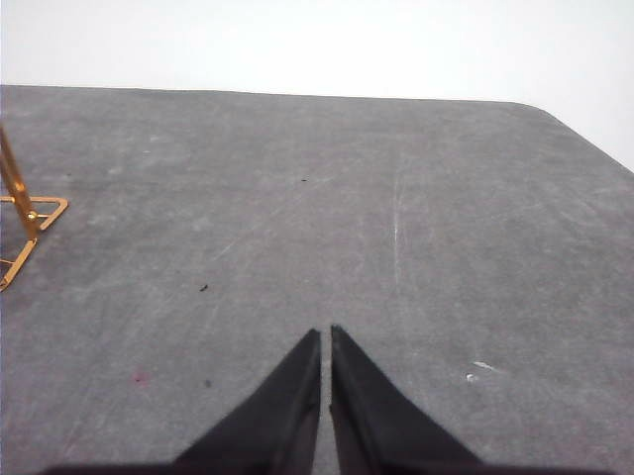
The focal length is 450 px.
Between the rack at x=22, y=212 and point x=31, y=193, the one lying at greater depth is point x=31, y=193.
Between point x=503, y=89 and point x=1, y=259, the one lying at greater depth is point x=503, y=89.
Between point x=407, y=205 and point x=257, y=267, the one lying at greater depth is point x=407, y=205.
